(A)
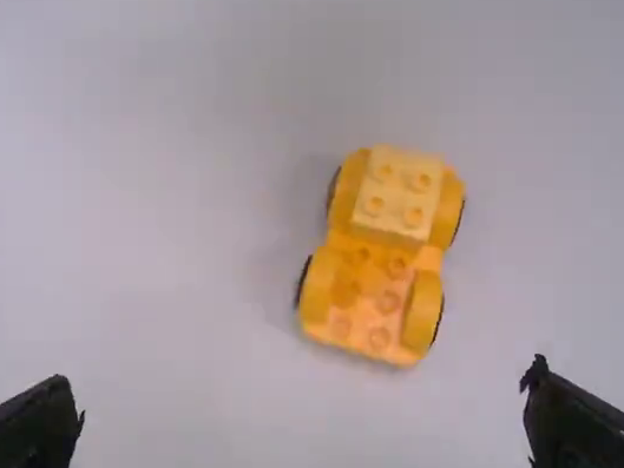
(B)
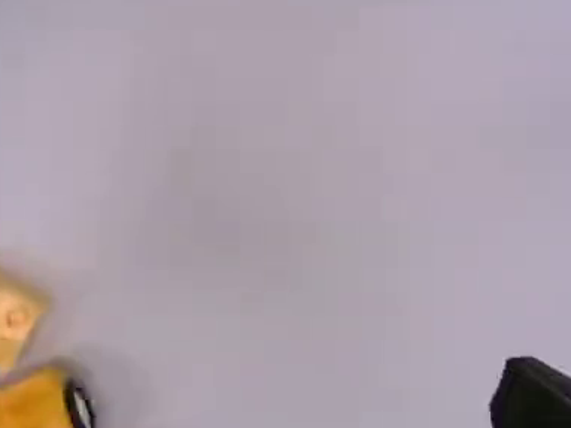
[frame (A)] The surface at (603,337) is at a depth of 0.208 m.
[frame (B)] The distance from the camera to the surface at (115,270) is 0.251 m.
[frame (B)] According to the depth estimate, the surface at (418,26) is 0.262 m from the camera.
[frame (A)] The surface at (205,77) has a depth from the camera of 0.268 m.
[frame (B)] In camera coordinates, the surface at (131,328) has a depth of 0.256 m.
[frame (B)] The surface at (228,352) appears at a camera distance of 0.265 m.
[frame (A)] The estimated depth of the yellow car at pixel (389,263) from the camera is 0.197 m.
